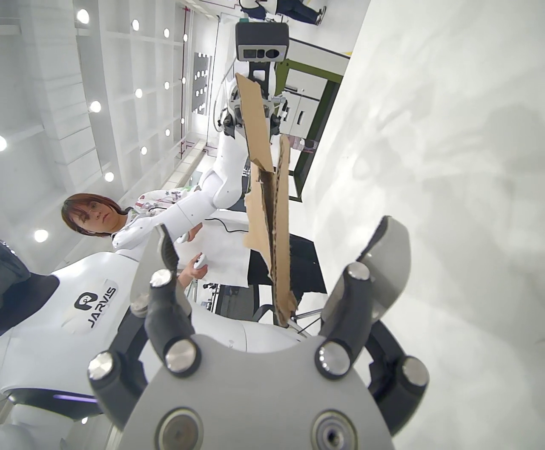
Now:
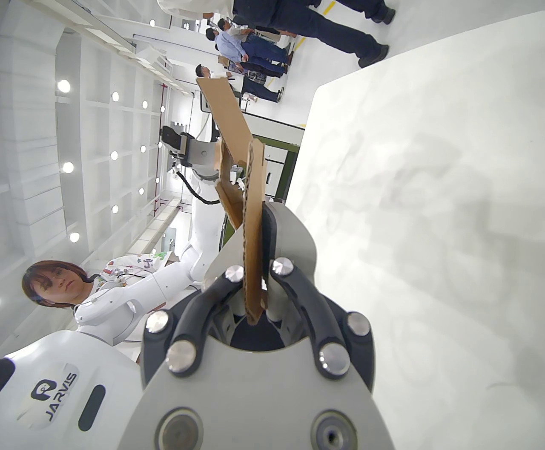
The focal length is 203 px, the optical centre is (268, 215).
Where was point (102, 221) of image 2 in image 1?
[133, 162]
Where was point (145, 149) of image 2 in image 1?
[169, 85]
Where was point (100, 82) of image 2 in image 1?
[119, 9]
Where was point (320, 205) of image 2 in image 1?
[363, 140]
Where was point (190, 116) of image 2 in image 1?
[216, 45]
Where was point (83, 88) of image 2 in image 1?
[103, 17]
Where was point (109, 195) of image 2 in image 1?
[137, 136]
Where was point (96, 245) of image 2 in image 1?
[130, 185]
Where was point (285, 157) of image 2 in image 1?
[324, 88]
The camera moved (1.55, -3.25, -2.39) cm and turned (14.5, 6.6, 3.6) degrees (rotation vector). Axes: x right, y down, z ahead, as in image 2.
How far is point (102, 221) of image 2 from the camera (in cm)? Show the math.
Same point in image 1: (133, 162)
Lens distortion: too large to triangulate
Estimated depth ≈ 514.2 cm
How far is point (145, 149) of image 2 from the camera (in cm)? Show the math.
Same point in image 1: (169, 85)
Lens distortion: small
Corrected for the turn = (169, 85) rotated by (-14.5, -6.6, -3.6) degrees = (146, 149)
Disparity in x = 146 - 145 = 1 px, too small to triangulate
Estimated depth ≈ 613.0 cm
